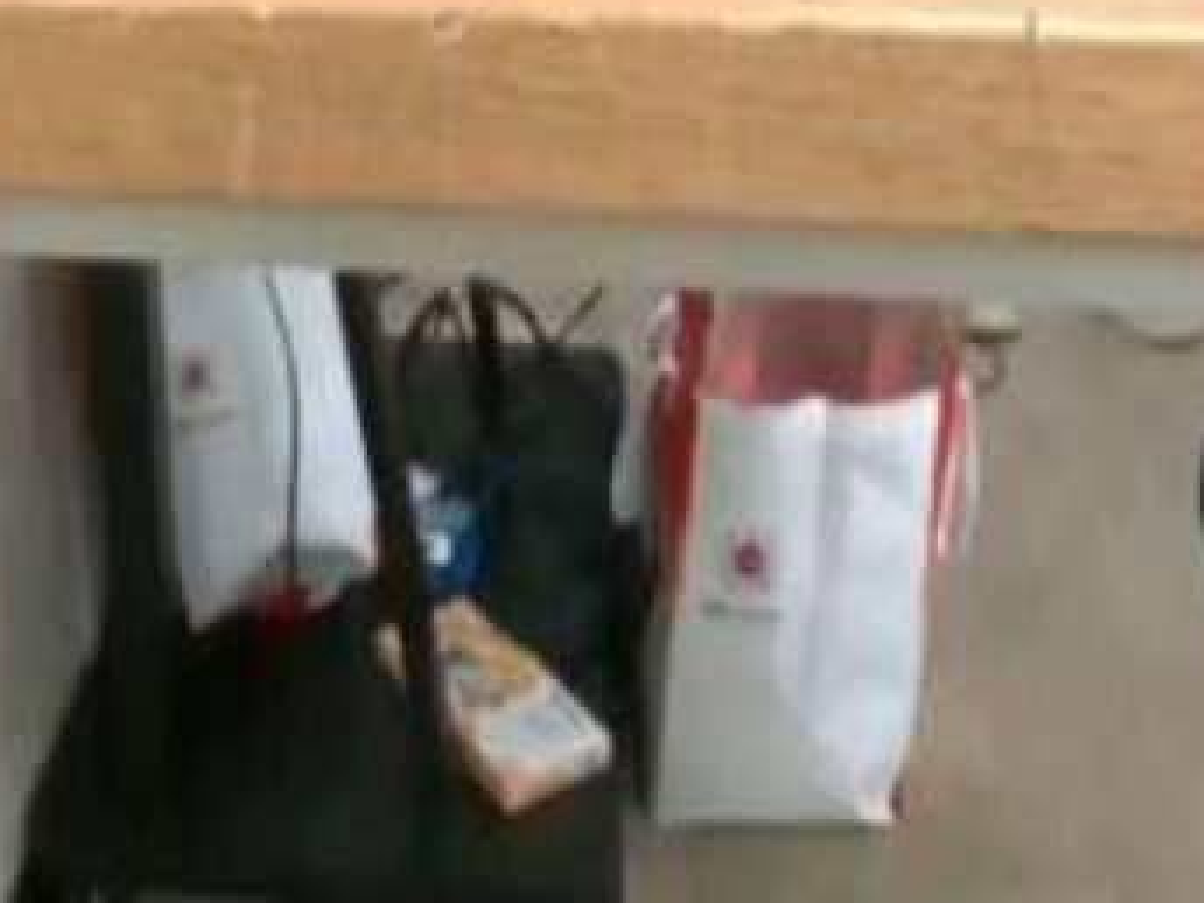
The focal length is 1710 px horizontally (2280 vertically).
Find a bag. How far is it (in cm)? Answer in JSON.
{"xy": [810, 418], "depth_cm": 119.8}
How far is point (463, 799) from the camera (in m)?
1.215
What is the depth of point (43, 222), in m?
0.248
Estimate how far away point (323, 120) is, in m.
0.233
